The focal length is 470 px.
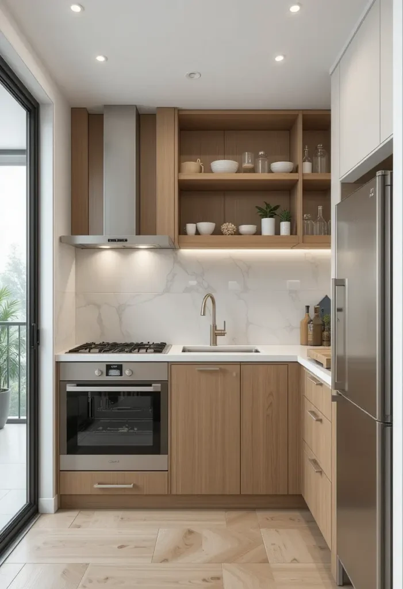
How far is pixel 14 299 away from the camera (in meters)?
2.63

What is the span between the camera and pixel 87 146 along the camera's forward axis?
3379 mm

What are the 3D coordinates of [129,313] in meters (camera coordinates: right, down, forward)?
(-0.55, 0.14, 3.59)

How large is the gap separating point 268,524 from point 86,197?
244cm

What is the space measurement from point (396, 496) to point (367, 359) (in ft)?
1.63

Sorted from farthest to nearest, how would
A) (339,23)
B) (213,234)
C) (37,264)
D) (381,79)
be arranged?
(213,234)
(37,264)
(339,23)
(381,79)

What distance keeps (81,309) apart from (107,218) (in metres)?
0.75

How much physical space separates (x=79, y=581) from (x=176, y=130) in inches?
107

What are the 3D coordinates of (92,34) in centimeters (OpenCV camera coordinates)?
(-55, -130, 238)

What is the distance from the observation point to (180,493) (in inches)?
117

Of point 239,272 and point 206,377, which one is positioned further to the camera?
point 239,272

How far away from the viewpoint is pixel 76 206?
335 centimetres

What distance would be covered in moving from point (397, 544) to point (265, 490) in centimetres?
161

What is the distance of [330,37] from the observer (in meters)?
2.38

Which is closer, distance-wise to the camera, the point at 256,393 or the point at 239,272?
the point at 256,393

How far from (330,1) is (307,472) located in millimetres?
2432

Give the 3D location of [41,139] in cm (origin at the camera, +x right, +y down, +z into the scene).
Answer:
(-98, -95, 290)

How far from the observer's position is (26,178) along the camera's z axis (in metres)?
2.80

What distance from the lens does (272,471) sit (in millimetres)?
2977

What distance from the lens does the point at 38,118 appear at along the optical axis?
289cm

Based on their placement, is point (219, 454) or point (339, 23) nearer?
point (339, 23)

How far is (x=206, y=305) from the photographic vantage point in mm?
3607

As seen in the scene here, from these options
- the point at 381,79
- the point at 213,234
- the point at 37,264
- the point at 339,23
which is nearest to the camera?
the point at 381,79
